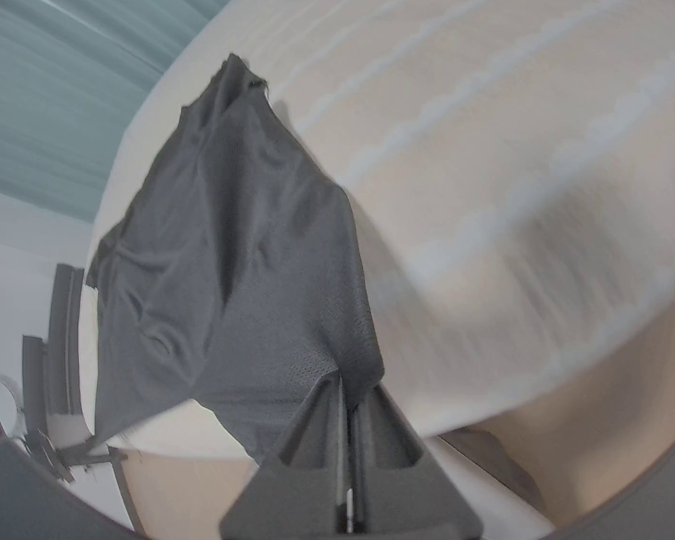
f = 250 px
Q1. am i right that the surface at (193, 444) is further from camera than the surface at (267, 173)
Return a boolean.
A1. true

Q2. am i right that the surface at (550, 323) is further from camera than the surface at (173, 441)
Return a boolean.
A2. false

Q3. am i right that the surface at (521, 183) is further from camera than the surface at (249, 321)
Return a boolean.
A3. false

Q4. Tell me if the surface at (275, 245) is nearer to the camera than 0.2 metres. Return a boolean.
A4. true

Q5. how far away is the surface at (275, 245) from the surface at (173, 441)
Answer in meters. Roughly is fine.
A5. about 0.26 metres

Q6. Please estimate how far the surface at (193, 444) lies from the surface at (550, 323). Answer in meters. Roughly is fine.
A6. about 0.30 metres

